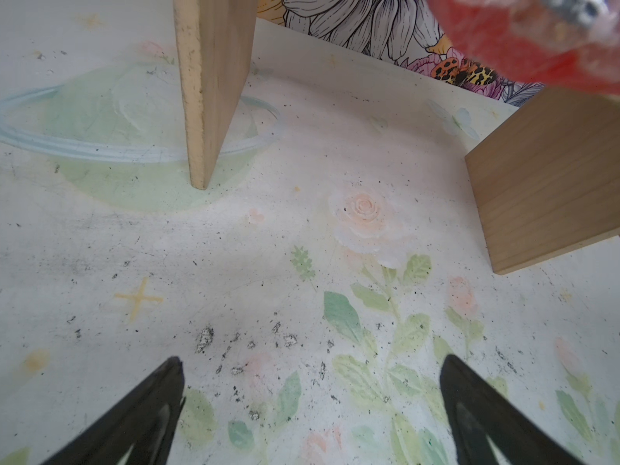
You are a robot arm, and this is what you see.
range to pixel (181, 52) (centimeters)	14.9
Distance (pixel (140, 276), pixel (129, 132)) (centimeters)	14.4
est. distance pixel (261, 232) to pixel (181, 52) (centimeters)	15.3
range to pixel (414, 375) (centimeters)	25.2
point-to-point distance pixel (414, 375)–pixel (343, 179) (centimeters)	21.4
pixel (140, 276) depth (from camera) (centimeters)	21.6
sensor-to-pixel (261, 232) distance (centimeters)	26.5
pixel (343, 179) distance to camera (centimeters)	33.0
